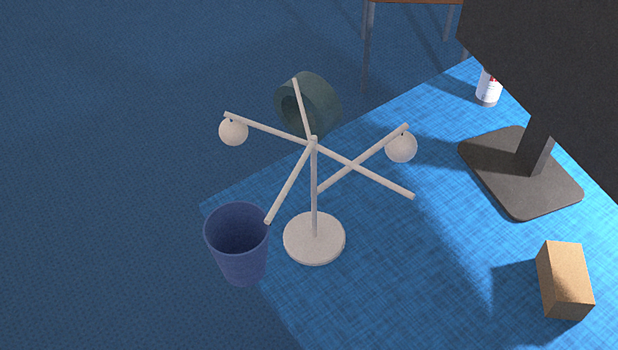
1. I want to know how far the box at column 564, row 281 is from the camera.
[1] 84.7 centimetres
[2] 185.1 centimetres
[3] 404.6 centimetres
[1] 84.7 centimetres
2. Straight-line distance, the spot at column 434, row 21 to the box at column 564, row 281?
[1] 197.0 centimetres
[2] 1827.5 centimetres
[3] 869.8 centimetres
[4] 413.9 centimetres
[1] 197.0 centimetres
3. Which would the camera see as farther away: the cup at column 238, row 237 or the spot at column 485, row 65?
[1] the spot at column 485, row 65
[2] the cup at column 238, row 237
[1] the spot at column 485, row 65
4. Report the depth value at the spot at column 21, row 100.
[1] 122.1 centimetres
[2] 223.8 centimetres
[2] 223.8 centimetres
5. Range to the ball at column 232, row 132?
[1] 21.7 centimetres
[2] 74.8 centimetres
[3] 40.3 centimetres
[2] 74.8 centimetres
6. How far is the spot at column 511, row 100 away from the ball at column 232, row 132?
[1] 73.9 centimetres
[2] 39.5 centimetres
[1] 73.9 centimetres
